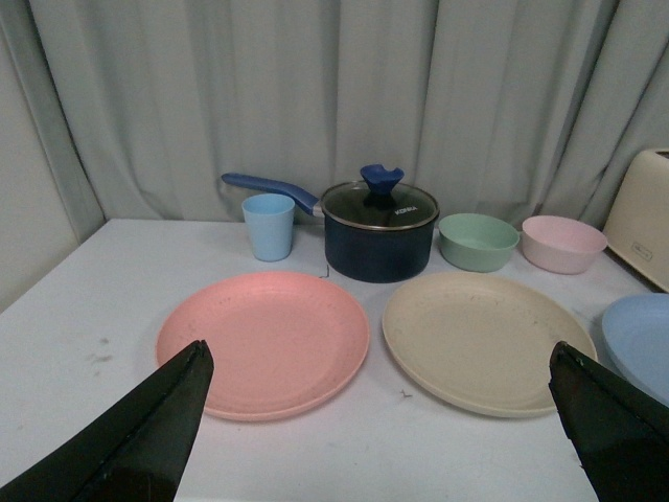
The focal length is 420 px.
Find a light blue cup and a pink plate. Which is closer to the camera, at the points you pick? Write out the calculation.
Light blue cup: at (268, 211), depth ≈ 63.6 cm
Pink plate: at (286, 335), depth ≈ 48.3 cm
Depths: 48.3 < 63.6
Closer to the camera: pink plate
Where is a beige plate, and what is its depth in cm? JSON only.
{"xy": [475, 337], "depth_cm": 47.6}
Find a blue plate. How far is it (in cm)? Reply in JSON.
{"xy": [635, 323], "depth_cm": 50.2}
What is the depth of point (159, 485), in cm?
7.8
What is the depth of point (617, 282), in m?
0.590
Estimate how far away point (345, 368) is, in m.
0.425
